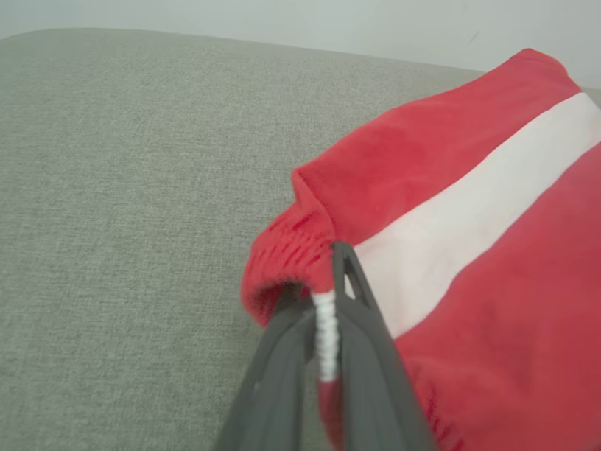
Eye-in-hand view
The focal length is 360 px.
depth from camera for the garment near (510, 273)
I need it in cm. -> 15.0 cm
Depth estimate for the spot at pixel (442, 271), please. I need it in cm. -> 15.5 cm
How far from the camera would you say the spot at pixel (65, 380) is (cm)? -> 12.9 cm
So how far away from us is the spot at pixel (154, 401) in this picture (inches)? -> 5.0 in
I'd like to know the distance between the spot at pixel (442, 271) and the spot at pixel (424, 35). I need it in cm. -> 51.2 cm
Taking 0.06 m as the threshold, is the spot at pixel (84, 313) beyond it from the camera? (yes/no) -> yes
